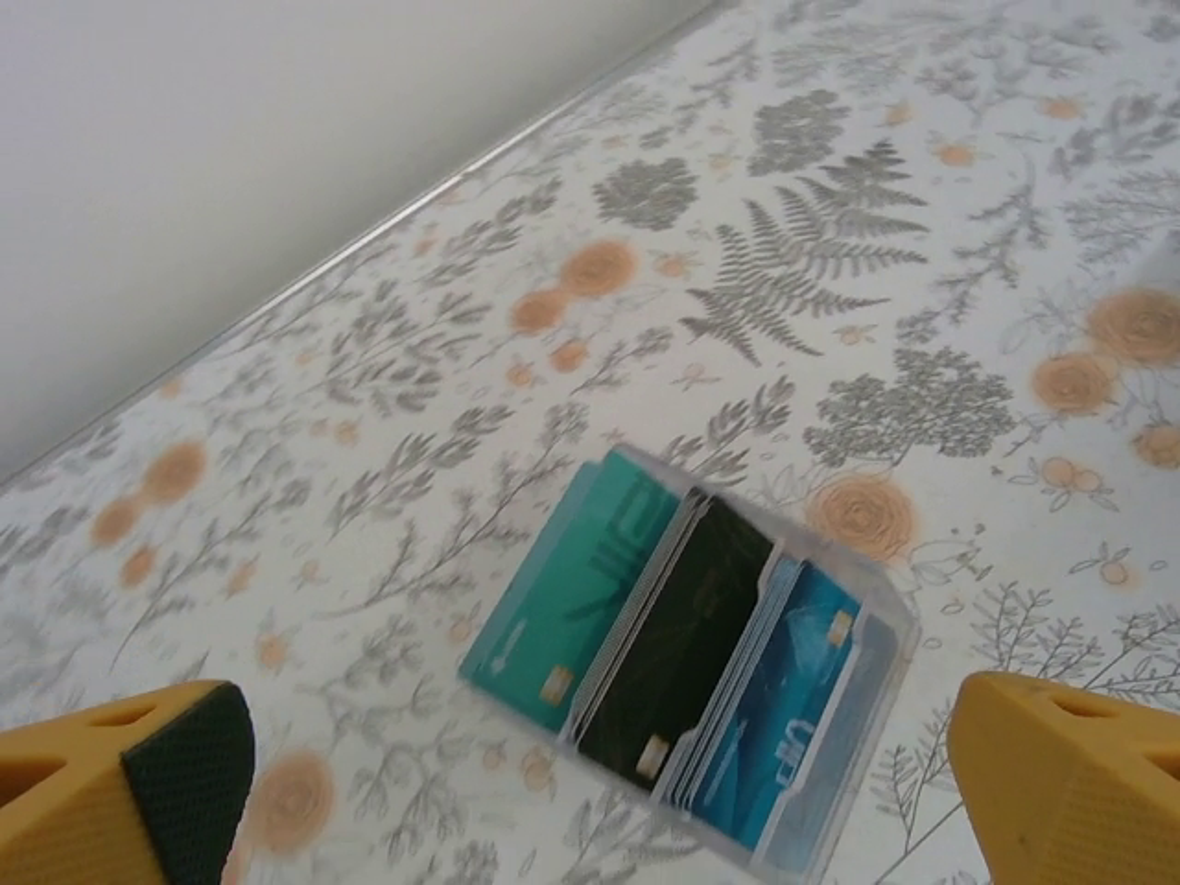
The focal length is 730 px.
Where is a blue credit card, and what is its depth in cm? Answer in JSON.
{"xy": [756, 760], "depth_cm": 22.6}
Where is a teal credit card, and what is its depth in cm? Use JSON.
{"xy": [535, 649], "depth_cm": 23.9}
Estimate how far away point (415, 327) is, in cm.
41.4
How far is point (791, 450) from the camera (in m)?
0.317
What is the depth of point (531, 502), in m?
0.339
